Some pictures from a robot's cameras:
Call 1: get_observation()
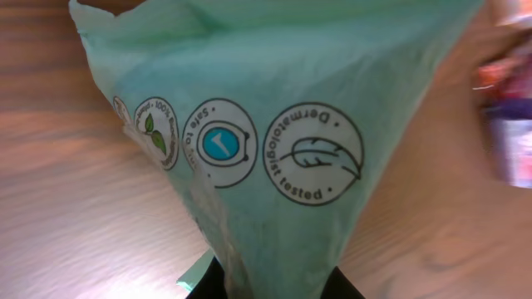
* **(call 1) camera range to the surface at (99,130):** 0.16 meters
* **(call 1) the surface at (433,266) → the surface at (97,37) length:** 0.37 meters
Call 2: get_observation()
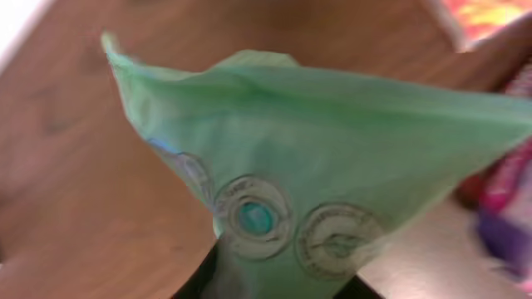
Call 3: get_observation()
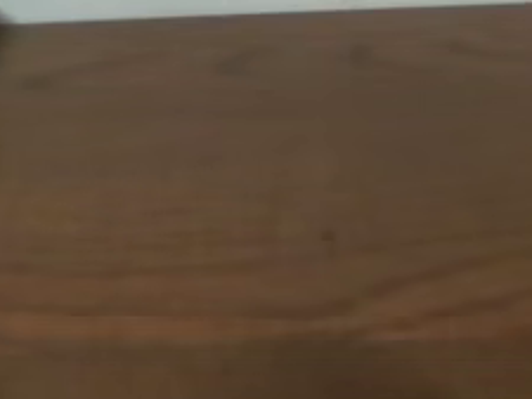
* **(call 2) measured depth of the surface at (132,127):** 0.27 meters
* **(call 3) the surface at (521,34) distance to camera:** 0.57 meters
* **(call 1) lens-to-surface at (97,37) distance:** 0.14 meters
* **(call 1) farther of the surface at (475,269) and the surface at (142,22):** The surface at (475,269)
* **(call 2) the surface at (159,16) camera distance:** 0.25 meters
